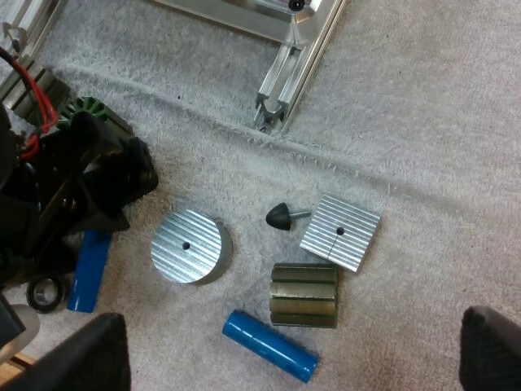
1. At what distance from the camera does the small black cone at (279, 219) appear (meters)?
0.339 meters.
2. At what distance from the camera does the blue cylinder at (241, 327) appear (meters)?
0.322 meters.
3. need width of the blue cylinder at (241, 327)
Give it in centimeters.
1.7 centimeters.
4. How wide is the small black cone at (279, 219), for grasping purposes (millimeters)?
16 millimeters.
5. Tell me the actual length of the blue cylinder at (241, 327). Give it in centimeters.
6.3 centimeters.
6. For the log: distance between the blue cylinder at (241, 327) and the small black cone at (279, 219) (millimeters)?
76 millimeters.
